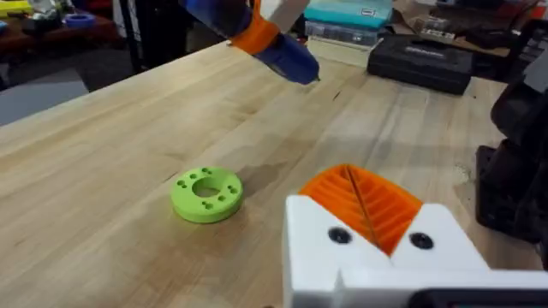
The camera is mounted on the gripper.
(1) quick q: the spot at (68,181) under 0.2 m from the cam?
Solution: no
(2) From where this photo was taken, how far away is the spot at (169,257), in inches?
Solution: about 13.1 in
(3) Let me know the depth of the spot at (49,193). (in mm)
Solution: about 399 mm
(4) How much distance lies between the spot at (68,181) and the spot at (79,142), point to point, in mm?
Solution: about 98 mm
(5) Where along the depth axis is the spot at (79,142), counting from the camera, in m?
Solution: about 0.493 m
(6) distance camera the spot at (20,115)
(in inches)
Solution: about 53.9 in
